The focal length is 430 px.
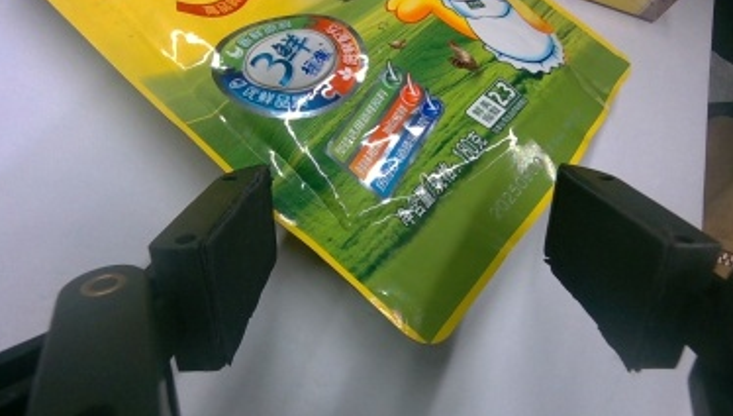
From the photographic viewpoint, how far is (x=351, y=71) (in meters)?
0.119

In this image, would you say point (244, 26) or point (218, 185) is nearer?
point (218, 185)

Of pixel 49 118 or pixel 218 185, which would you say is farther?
pixel 49 118

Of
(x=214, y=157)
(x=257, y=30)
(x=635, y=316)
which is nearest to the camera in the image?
(x=635, y=316)

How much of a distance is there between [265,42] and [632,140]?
146 millimetres

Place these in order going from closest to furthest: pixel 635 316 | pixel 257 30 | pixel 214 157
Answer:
pixel 635 316
pixel 214 157
pixel 257 30

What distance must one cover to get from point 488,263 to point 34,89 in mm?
127

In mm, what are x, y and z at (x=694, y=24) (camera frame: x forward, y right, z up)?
(221, 177, 99)

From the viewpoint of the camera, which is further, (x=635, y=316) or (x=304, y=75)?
(x=304, y=75)

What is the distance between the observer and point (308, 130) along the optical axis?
108 millimetres

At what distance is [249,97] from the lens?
4.37 inches

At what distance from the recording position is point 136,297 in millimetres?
65

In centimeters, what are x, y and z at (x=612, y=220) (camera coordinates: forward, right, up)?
(7.9, 4.7, -0.2)

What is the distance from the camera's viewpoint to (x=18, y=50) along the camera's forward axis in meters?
0.119

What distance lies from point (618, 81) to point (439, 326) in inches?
4.50

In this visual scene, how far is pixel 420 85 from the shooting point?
0.119 metres

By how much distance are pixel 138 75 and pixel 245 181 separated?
1.90 inches

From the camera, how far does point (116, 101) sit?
120mm

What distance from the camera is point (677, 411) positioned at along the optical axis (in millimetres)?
124

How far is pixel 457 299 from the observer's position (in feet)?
0.325

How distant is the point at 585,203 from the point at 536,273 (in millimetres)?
51

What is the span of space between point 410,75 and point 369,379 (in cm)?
8.2

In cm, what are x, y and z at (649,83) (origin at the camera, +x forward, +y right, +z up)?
(18.8, 12.9, 5.7)
